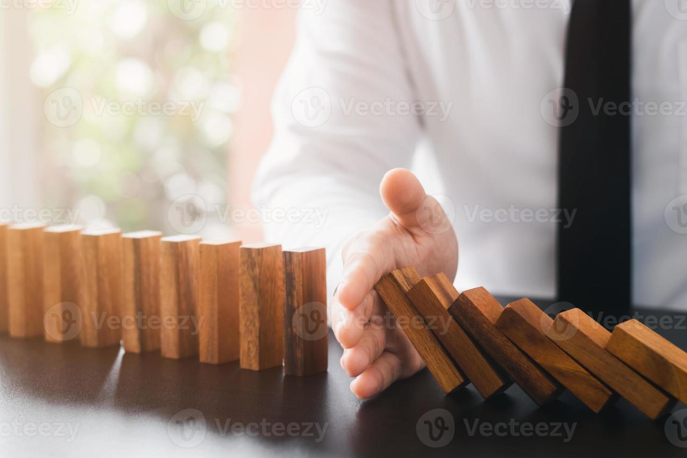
The standing wooden block at x=304, y=312 has a width of 2.4 cm.
The estimated depth of the standing wooden block at x=304, y=312 from the camera is 51.6 cm.
The longest side of the standing wooden block at x=304, y=312 is approximately 7.3 cm.
